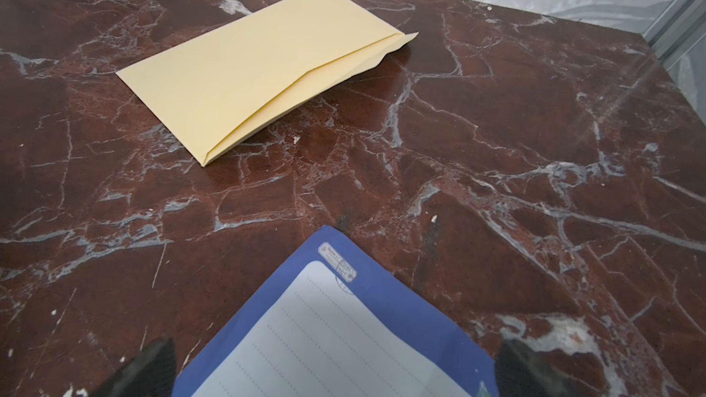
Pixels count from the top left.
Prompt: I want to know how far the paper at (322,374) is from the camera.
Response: Approximately 0.149 m.

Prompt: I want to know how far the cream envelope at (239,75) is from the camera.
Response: Approximately 0.253 m.

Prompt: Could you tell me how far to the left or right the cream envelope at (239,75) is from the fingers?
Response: Left: 0.076 m.

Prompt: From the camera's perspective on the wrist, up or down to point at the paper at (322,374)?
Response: Down.

